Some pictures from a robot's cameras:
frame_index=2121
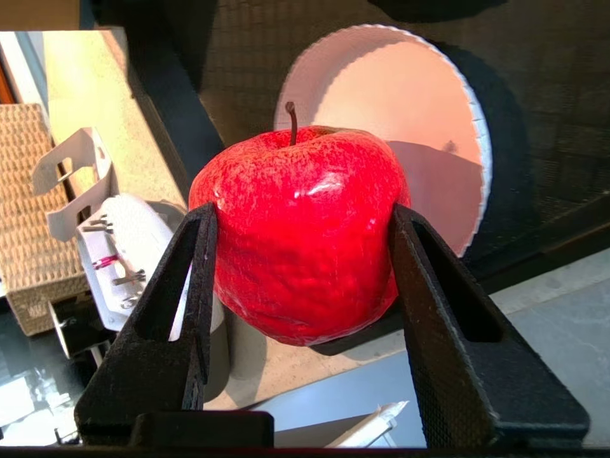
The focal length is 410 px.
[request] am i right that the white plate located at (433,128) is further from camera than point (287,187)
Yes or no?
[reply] yes
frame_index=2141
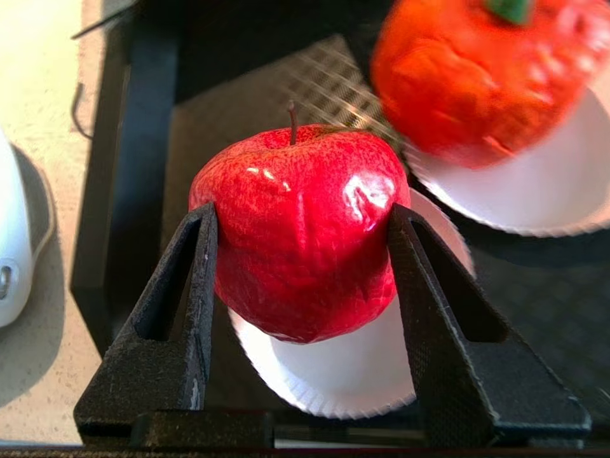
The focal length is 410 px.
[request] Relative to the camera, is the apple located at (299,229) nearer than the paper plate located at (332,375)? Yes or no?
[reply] yes
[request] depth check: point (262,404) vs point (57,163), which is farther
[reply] Point (57,163) is the farther one.
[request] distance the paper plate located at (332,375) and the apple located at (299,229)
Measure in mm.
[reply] Around 102 mm.
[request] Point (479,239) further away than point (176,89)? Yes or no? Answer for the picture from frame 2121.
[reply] no
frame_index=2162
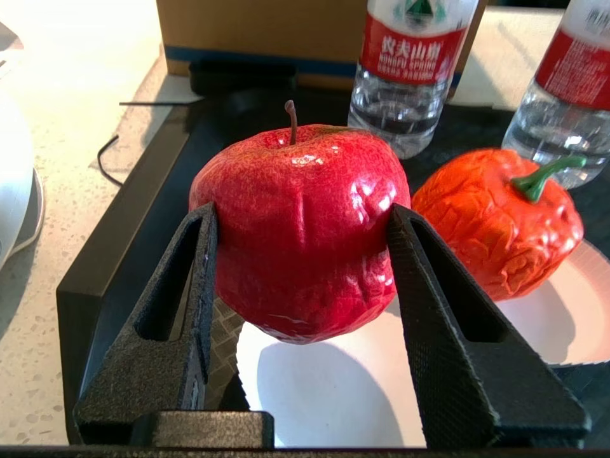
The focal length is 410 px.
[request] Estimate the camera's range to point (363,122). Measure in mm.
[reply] Roughly 299 mm from the viewpoint.
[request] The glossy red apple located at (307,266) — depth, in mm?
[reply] 99 mm, roughly.
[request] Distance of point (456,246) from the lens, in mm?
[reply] It's about 199 mm away.
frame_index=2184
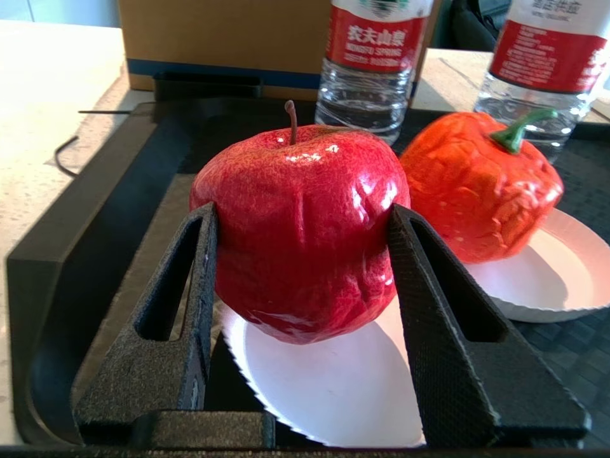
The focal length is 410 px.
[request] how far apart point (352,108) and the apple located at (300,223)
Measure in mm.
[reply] I'd say 213 mm.
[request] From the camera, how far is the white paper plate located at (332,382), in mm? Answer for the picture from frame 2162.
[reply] The depth is 190 mm.
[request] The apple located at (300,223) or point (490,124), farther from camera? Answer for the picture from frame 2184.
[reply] Point (490,124).
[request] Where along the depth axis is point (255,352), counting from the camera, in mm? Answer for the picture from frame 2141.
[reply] Close to 181 mm.
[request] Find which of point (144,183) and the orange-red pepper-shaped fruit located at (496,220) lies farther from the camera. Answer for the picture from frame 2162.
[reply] Probably point (144,183).
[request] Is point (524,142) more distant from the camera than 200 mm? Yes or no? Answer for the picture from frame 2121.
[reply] no
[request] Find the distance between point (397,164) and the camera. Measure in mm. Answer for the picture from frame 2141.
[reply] 113 mm from the camera.
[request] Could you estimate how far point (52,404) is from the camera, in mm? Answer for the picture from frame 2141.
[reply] 227 mm, roughly.
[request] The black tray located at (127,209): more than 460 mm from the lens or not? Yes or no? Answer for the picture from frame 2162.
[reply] no
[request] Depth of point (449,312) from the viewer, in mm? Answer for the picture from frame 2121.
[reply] Depth: 88 mm.
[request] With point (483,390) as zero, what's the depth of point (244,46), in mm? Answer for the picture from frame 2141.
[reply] It's 189 mm deeper.
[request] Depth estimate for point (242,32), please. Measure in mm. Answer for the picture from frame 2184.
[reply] The depth is 357 mm.
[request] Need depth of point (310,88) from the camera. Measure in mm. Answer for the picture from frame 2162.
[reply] That's 386 mm.
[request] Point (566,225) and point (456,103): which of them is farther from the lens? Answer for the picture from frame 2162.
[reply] I think point (456,103).
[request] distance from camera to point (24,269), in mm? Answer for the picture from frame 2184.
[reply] About 154 mm.
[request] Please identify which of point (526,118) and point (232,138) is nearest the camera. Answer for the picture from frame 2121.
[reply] Point (526,118), I think.
